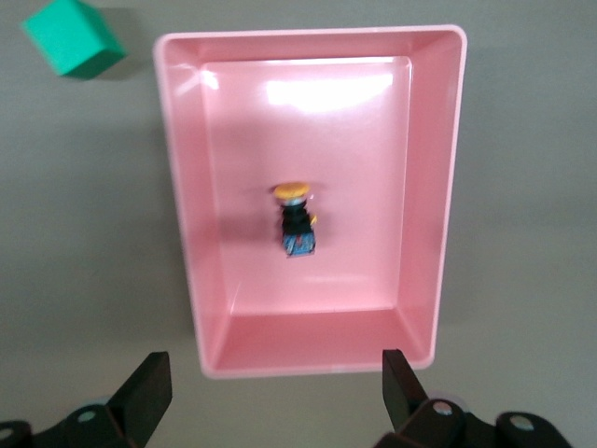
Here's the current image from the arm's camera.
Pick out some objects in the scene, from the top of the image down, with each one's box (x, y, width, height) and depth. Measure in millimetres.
- green block: [21, 0, 105, 79], 314 mm
- pink plastic tray: [155, 25, 311, 352], 387 mm
- small toy figurine: [273, 182, 43, 76], 402 mm

